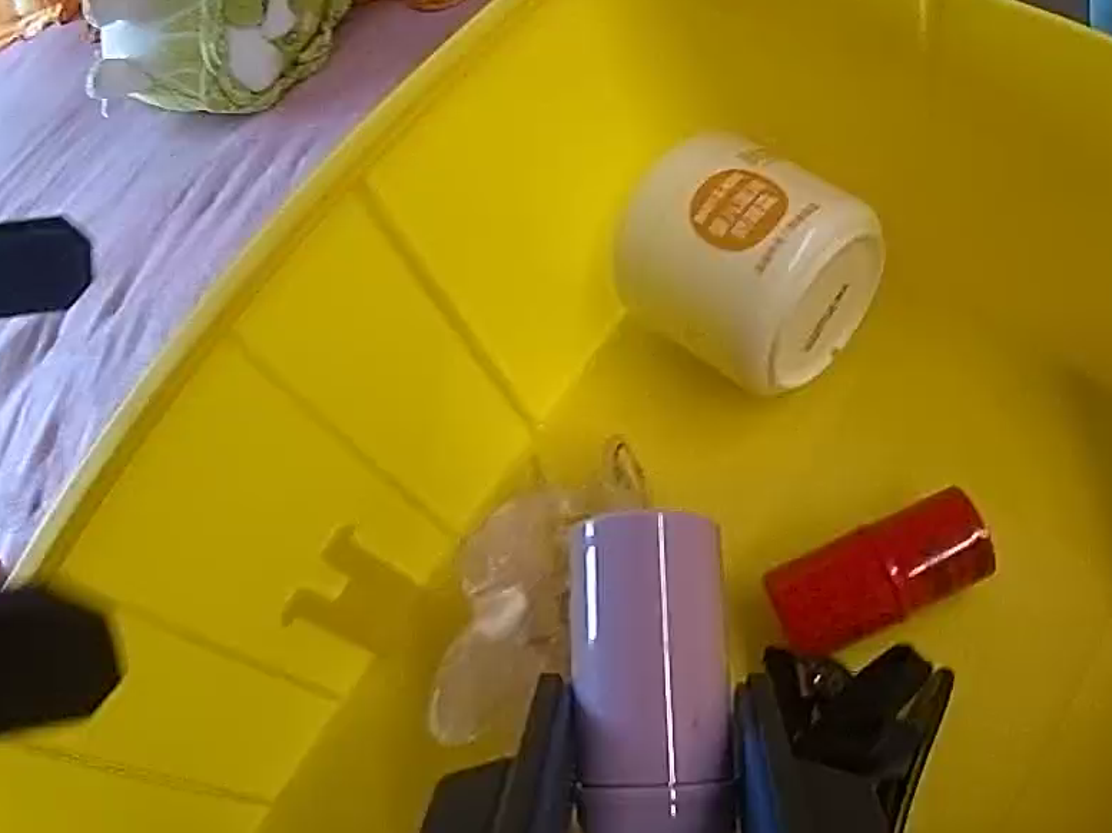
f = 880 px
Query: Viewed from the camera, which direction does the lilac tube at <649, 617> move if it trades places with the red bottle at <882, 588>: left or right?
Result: right
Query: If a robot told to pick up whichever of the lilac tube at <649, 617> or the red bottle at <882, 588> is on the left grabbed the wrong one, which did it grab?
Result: the red bottle
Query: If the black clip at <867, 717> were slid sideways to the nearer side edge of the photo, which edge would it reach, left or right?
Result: right
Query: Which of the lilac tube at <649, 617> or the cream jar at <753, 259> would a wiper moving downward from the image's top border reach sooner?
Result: the cream jar
